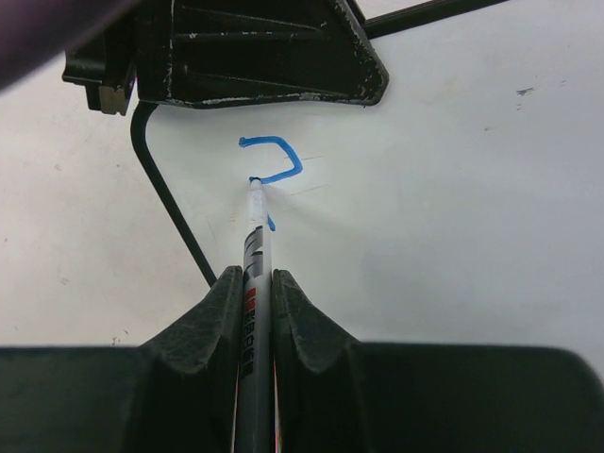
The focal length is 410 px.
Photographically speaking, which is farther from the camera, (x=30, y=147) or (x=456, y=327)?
(x=30, y=147)

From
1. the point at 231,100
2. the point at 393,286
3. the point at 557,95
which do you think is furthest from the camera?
the point at 393,286

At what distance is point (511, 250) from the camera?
0.233m

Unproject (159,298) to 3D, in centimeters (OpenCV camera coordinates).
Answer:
(-13.8, 7.0, 38.5)

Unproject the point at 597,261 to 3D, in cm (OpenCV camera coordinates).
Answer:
(16.5, 2.0, 24.3)

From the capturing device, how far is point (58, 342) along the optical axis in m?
0.395

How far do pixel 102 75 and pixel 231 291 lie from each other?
0.219 feet

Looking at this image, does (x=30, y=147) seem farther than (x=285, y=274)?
Yes

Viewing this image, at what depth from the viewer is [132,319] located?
387mm

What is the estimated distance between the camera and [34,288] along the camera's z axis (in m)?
0.404

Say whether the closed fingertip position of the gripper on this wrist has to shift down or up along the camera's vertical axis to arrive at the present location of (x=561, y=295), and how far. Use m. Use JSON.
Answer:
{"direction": "down", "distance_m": 0.025}

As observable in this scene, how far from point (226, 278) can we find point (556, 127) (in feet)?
0.486

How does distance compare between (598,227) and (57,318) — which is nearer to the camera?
(598,227)

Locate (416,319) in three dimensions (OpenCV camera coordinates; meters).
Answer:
(0.075, 0.061, 0.278)

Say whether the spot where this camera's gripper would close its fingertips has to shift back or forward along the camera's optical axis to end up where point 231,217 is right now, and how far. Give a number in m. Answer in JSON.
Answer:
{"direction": "forward", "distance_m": 0.046}

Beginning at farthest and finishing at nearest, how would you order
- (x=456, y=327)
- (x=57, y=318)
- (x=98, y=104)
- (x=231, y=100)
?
(x=57, y=318) > (x=456, y=327) > (x=231, y=100) > (x=98, y=104)

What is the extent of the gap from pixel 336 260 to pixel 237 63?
12.8 cm

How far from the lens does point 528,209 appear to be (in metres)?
0.211

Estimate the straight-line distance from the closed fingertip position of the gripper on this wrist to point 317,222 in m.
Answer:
0.064

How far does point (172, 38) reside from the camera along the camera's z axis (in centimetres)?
11.0

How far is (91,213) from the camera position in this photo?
1.318 ft

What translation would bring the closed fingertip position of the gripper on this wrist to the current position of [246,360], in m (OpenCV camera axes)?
(0.003, 0.015, -0.048)

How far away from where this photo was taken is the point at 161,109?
0.516 feet

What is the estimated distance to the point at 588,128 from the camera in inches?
7.02

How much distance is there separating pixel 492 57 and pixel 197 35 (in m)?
0.105

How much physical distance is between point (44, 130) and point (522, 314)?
471 millimetres

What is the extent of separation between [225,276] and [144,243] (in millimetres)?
294
